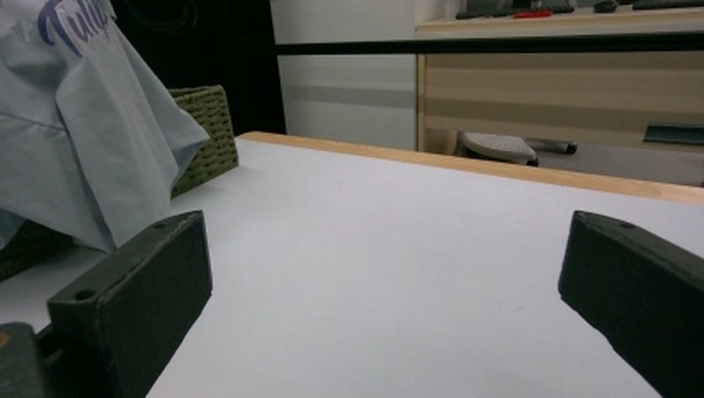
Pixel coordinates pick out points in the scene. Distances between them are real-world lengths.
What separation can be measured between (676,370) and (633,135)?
1.483 m

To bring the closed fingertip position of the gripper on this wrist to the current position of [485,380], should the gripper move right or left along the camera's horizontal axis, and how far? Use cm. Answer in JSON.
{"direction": "right", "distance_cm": 7.0}

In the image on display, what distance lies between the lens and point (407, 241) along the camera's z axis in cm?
34.3

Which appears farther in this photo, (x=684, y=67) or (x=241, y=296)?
(x=684, y=67)

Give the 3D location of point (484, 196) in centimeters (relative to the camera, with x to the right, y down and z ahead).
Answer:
(15.0, -0.2, 40.9)

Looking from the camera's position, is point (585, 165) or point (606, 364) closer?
point (606, 364)

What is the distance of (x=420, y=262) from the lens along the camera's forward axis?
1.025ft

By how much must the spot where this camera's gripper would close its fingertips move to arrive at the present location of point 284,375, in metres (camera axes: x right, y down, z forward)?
(-0.050, 0.103, 0.111)

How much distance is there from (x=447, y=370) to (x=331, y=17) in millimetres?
1607

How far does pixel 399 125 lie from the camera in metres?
1.643

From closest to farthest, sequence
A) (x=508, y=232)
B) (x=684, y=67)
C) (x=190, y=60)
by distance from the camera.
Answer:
1. (x=508, y=232)
2. (x=684, y=67)
3. (x=190, y=60)

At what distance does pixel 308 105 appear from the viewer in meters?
1.813

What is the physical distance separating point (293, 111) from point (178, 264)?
1.869m

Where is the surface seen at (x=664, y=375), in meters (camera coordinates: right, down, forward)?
(0.060, 0.034, 0.068)

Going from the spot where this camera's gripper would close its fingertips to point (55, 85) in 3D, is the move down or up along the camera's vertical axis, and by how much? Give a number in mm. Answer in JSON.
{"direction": "up", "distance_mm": 96}

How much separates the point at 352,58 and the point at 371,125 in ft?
1.005

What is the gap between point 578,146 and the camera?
1.991 m

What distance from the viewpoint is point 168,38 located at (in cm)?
143.0

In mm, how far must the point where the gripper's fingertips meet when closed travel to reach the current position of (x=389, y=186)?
340

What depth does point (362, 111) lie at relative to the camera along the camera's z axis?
1.693 meters

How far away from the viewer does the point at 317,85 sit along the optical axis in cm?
174.6

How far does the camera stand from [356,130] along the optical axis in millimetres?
1747

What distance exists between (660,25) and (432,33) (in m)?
0.707

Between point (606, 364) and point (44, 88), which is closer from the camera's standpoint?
point (606, 364)

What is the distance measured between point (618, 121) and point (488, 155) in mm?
687

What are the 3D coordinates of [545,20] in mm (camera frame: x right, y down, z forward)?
(658, -604, 1214)

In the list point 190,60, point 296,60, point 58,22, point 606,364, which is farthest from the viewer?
point 296,60
